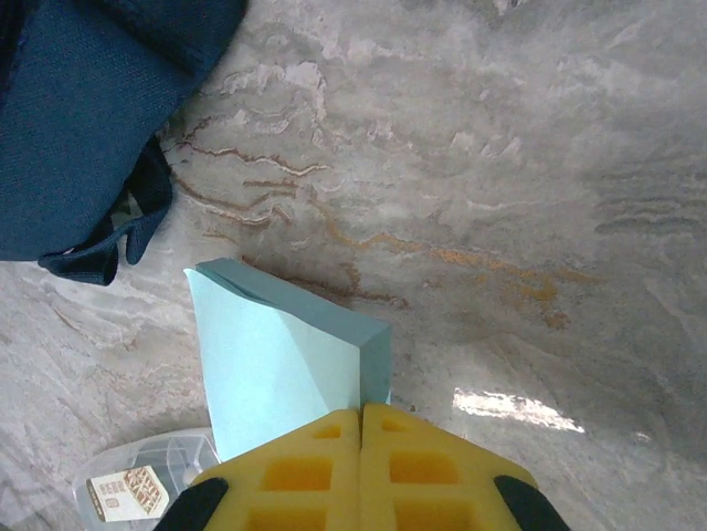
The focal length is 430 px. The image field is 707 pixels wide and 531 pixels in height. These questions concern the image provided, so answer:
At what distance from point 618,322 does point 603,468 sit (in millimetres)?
35

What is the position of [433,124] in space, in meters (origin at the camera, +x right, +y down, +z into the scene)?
(0.019, -0.034, 0.105)

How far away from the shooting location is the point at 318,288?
0.13 m

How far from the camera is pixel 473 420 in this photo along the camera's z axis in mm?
114

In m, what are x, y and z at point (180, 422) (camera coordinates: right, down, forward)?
(-0.078, 0.070, 0.191)

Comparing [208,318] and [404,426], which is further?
[208,318]

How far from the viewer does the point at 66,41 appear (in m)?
0.10

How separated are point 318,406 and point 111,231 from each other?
4.27 inches

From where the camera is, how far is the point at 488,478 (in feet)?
0.20

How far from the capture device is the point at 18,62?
0.10 metres

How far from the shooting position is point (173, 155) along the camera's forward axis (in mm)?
159

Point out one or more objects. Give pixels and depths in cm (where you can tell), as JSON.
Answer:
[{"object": "small clear plastic case", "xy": [134, 487]}, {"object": "marbled worktop", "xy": [497, 166], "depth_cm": 9.9}]

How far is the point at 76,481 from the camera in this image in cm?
22.2

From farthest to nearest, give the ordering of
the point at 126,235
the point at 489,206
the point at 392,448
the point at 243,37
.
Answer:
the point at 126,235 > the point at 243,37 > the point at 489,206 > the point at 392,448

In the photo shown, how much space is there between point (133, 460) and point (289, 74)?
0.556 ft

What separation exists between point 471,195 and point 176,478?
0.527ft

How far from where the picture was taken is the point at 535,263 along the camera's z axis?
0.323 ft

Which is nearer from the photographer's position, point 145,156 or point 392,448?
point 392,448
